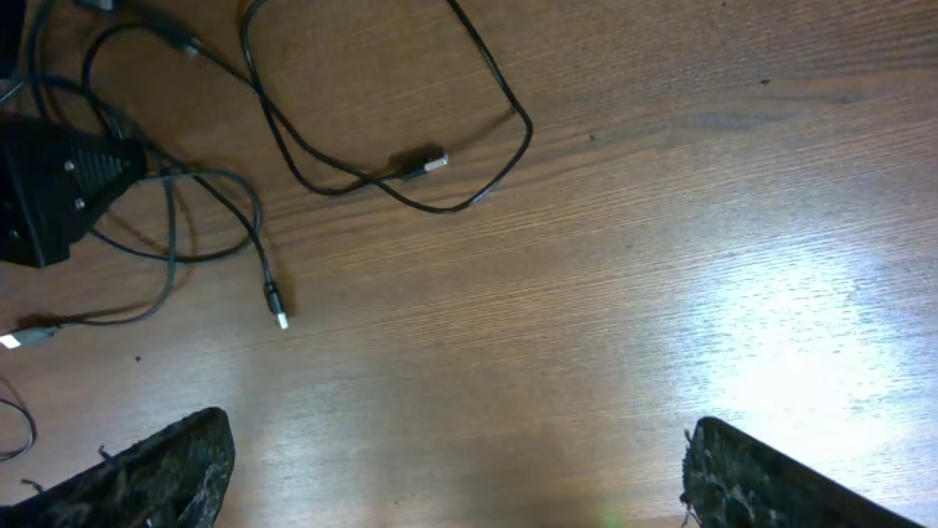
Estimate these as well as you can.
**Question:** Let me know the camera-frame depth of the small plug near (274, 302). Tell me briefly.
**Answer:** Approximately 33.7 centimeters.

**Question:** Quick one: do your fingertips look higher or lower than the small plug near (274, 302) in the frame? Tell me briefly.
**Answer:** In the frame, the fingertips appear lower than the small plug near (274, 302).

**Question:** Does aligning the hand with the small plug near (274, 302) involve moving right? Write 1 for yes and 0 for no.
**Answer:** 0

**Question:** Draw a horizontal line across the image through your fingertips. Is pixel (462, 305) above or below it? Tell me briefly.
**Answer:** In the image, pixel (462, 305) is above the fingertips.

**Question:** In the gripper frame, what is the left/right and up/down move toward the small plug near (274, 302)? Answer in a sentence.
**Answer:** It's 13.7 centimeters to the left and 9.5 centimeters down.

